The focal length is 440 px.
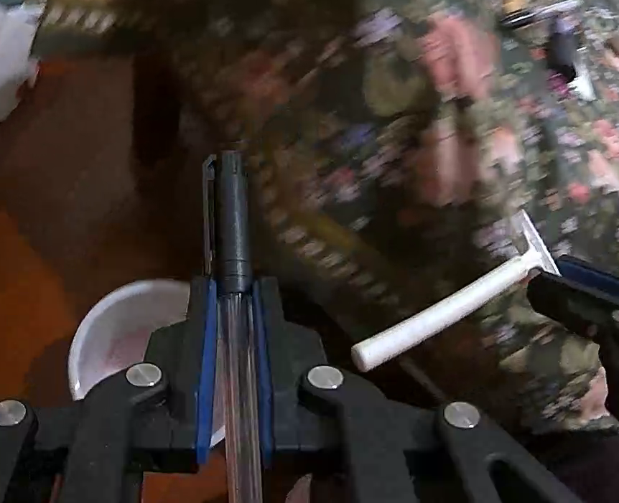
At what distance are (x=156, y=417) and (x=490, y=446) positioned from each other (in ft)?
0.196

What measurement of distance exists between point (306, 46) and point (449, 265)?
0.599 feet

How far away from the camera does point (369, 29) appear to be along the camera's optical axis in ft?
0.819

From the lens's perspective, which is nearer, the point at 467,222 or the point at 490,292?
the point at 490,292

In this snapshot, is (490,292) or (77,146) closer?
(490,292)

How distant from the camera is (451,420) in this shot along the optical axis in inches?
2.90

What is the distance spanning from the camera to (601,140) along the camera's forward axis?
0.327 metres

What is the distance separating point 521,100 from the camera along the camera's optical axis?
306 mm

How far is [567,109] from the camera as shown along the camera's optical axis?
323mm

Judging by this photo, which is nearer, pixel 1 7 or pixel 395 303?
pixel 395 303

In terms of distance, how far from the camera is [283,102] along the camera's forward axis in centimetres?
30.3

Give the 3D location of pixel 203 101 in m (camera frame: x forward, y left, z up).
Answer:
(0.363, 0.092, 0.131)

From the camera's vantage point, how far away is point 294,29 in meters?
0.278

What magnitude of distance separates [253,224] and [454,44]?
0.200 metres

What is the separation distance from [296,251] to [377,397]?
254 mm

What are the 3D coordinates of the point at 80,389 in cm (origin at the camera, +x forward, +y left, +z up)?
(38.1, 21.9, -14.6)

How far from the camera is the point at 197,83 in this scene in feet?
1.168

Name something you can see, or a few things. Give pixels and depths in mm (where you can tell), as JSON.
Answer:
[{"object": "white razor", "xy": [438, 314], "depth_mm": 151}, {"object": "white bowl", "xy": [122, 328]}, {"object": "pen", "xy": [238, 307], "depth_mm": 113}]
